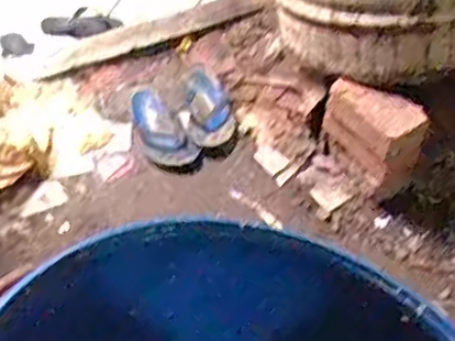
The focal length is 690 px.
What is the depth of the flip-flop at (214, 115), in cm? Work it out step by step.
Endpoints: (205, 68), (205, 153)
Physical span ≈ 21.1 cm
Span in pixels = 153 - 68 = 85 px
Depth = focal length * physical span / span in pixels = 690 * 21.1 / 85 = 171.3 cm
